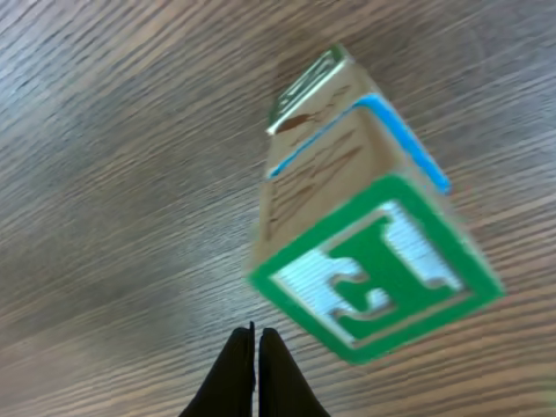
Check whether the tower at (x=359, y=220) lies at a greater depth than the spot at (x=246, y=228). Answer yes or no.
No.

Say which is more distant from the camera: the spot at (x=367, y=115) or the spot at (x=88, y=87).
The spot at (x=88, y=87).

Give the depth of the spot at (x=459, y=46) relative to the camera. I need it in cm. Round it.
12 centimeters.

